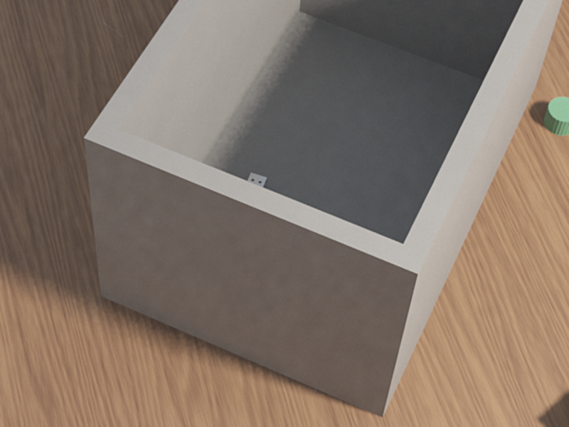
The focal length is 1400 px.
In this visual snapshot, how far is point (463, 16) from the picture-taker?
0.993m

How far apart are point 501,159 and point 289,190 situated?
0.508 ft

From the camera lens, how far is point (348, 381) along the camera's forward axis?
860mm

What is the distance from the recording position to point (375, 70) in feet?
3.395

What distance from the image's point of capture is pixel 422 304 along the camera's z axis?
837 millimetres

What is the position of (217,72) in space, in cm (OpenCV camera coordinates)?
(-4.4, -9.3, 92.3)

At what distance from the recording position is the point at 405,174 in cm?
98.2

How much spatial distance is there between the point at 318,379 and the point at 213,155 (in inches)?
7.61

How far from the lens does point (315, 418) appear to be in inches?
34.44

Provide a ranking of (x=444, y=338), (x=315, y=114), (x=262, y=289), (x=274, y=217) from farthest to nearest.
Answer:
(x=315, y=114) → (x=444, y=338) → (x=262, y=289) → (x=274, y=217)

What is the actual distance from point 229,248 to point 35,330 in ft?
0.564

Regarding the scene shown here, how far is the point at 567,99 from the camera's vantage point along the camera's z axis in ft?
3.318

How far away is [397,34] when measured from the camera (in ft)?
3.400

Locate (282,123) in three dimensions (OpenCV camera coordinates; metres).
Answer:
(-0.001, -0.064, 1.002)

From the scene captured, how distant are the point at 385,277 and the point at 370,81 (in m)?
0.304

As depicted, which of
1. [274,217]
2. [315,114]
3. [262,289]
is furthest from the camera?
[315,114]

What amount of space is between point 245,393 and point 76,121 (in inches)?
9.68

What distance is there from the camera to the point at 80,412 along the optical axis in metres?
0.869

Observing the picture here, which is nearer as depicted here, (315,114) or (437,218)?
(437,218)

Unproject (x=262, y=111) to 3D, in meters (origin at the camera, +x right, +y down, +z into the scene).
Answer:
(-0.016, -0.073, 1.007)

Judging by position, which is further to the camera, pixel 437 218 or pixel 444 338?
pixel 444 338

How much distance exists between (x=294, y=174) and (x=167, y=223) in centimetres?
18.7
